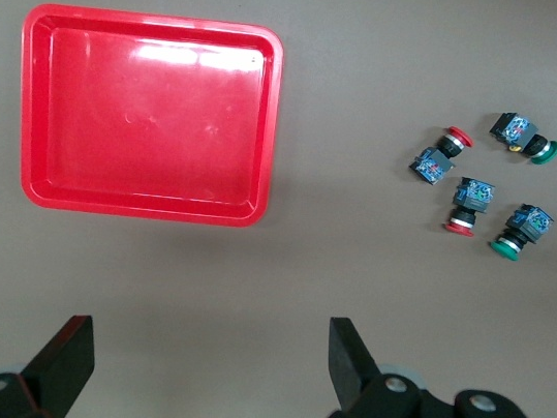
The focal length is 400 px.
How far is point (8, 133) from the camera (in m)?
0.554
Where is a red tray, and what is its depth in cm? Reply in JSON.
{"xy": [148, 110], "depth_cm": 54.7}
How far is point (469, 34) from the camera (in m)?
0.533
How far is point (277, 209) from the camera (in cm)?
57.3
